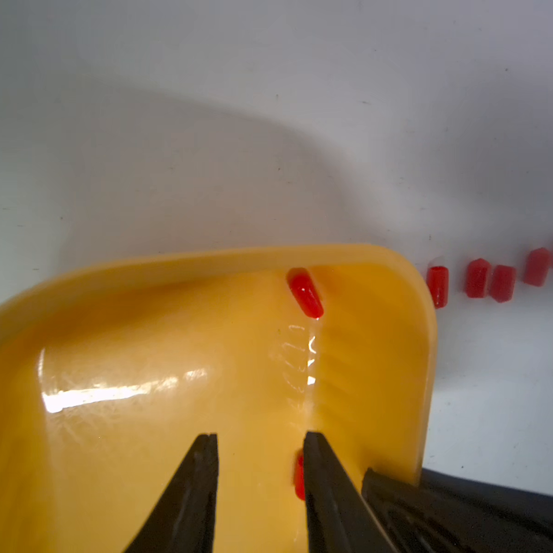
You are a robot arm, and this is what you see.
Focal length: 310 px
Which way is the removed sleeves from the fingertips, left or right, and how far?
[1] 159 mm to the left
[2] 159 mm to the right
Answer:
2
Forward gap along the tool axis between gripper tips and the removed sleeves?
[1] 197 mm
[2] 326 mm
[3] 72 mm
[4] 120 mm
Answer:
4
